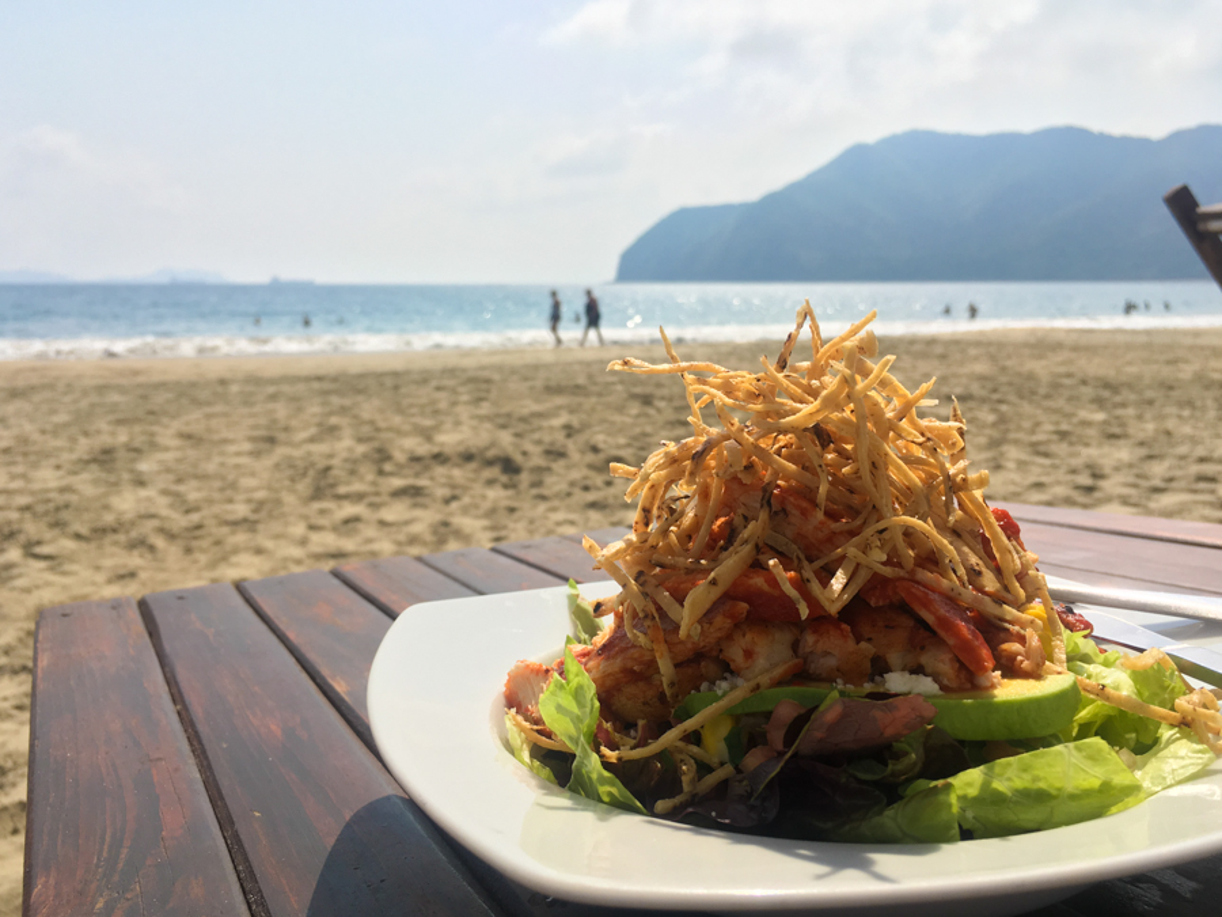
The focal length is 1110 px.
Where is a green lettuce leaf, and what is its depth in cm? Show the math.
Pixel: (1044, 789)
Edge pixels: (957, 803), (1131, 773)
Span in the image = √((1131 - 957)² + (803 - 773)²) = 177 px
Actual span ≈ 4.4 cm
Distance from the camera = focal length × actual span / span in the image = 1110 × 4.4 / 177 = 27.6 cm
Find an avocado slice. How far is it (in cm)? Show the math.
Pixel: (953, 709)
Edge pixels: (684, 701), (1076, 709)
Span in the image = √((1076 - 684)² + (709 - 701)²) = 392 px
Actual span ≈ 10.6 cm
Distance from the camera = focal length × actual span / span in the image = 1110 × 10.6 / 392 = 30.0 cm
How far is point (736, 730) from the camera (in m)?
0.31
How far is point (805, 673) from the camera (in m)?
0.31
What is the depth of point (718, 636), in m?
0.32
